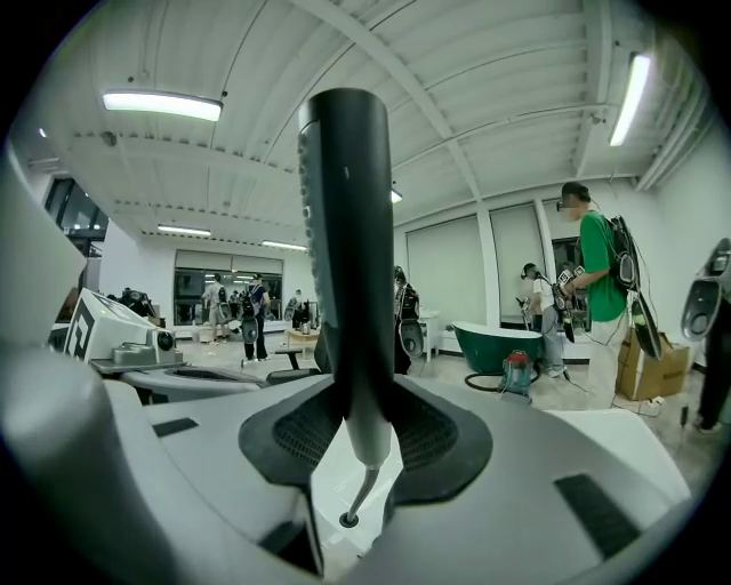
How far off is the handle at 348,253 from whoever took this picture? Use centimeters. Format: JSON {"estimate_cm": 5.4}
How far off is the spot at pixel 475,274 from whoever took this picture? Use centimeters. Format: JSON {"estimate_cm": 278.8}
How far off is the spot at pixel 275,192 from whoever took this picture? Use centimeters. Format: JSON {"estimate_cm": 253.8}
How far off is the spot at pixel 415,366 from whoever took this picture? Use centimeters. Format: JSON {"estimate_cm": 256.3}
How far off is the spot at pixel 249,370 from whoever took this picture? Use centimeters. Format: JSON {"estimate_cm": 229.5}
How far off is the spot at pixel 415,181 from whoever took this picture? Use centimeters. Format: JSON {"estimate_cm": 246.9}
